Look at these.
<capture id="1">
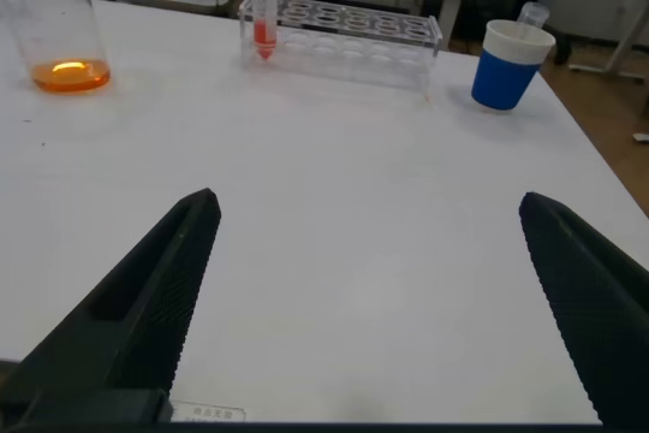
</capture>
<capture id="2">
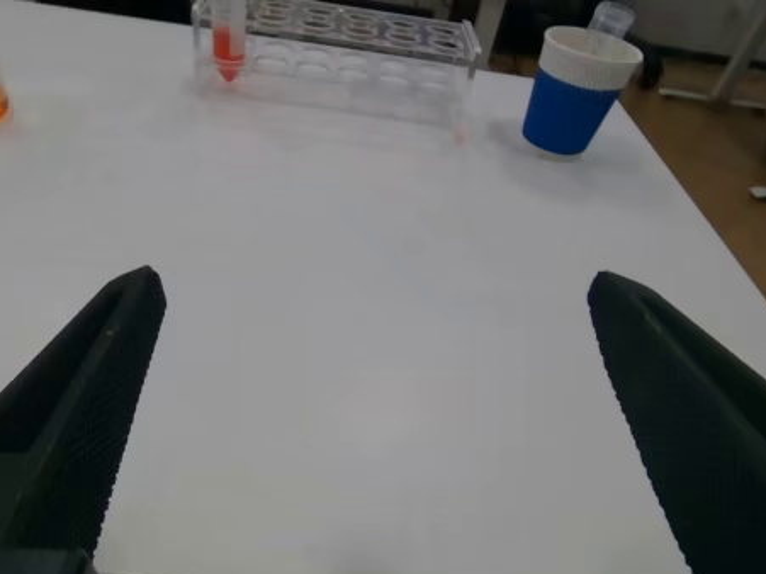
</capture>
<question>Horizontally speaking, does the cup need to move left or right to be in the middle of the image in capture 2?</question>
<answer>Left.</answer>
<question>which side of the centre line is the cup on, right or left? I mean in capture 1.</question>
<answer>Right.</answer>
